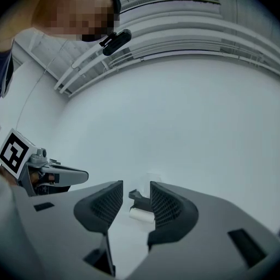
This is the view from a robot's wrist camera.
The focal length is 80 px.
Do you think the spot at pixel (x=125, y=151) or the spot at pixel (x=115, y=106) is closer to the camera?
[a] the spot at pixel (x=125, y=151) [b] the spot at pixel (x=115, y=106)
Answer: a
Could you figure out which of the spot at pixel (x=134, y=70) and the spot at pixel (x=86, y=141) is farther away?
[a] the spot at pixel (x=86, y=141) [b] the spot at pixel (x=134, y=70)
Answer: b
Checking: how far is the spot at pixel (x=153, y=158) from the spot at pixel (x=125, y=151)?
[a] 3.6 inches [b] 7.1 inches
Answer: b
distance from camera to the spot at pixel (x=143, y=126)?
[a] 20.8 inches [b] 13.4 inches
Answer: a
